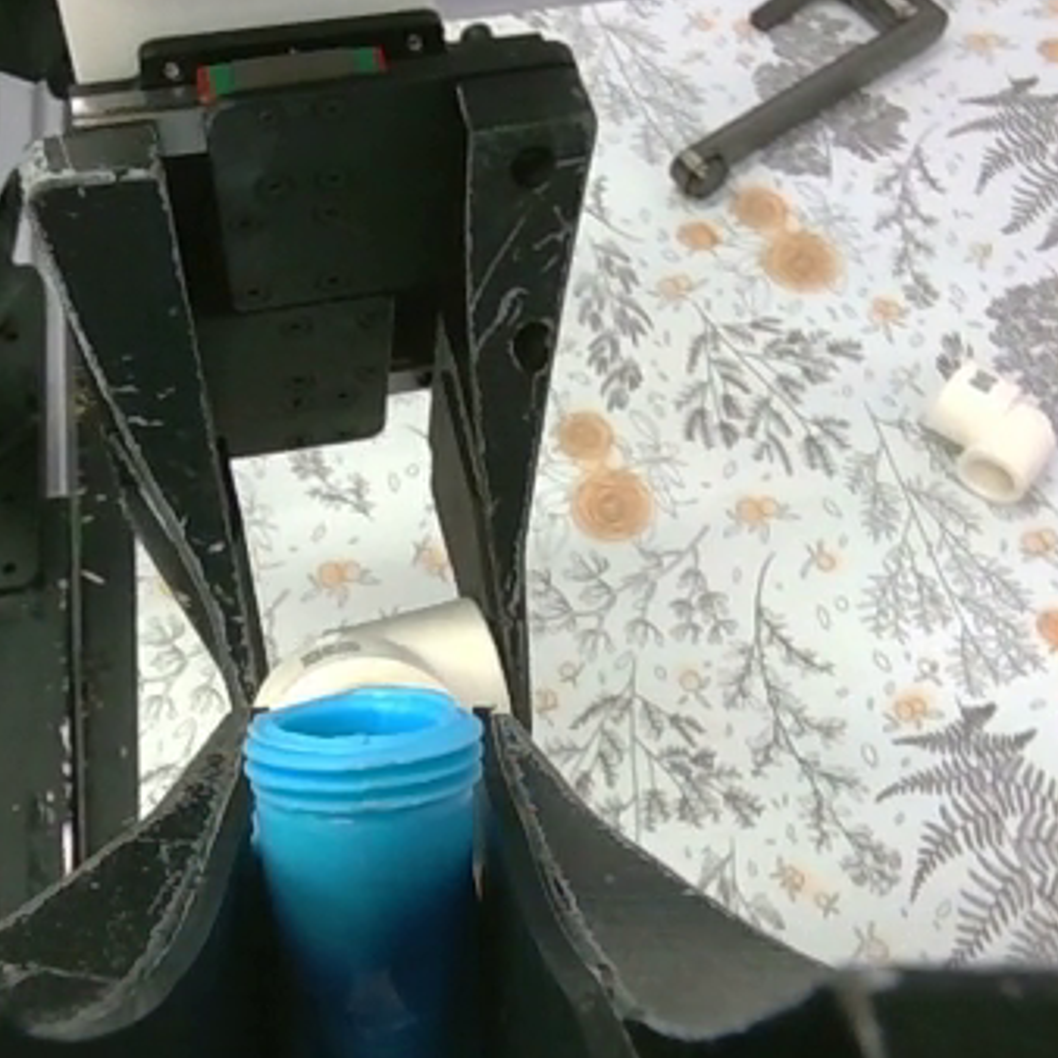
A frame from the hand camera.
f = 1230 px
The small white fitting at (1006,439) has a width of 0.058 m.
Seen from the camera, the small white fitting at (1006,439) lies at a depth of 0.556 m.
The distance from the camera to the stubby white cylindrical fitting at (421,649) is 0.227 m.
